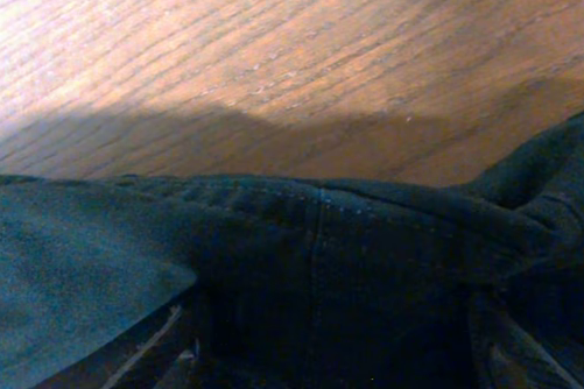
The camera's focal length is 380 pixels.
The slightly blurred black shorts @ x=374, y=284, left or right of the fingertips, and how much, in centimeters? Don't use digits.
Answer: Right: one centimetre.
